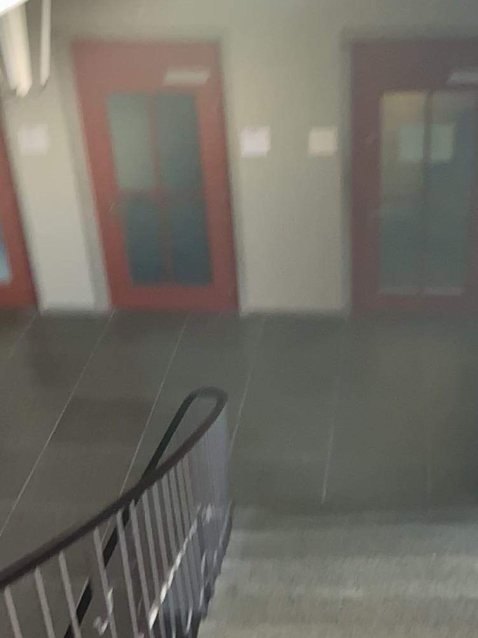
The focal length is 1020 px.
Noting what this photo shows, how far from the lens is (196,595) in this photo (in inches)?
172

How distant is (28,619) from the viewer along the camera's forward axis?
7.81 feet

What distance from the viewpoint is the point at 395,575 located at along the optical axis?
15.6 ft

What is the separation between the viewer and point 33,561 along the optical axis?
7.93 feet
